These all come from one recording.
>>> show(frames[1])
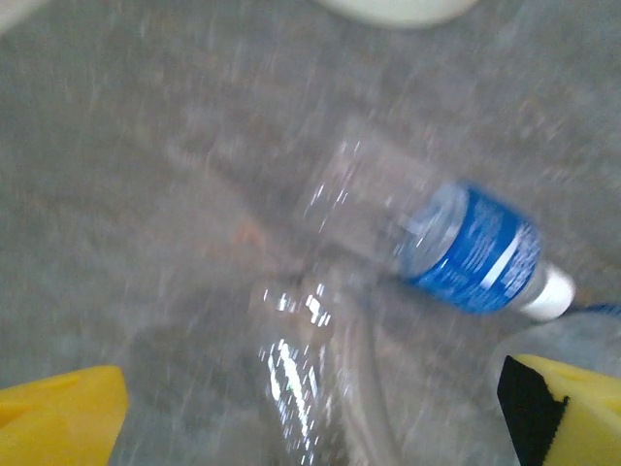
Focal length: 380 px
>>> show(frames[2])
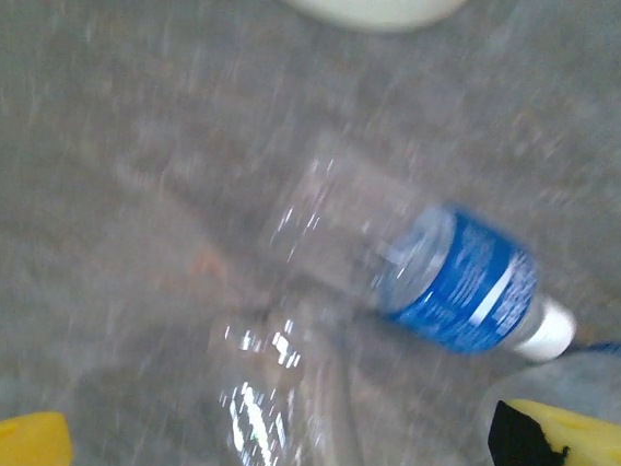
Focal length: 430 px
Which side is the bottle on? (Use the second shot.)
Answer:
right
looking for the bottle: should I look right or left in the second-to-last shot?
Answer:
right
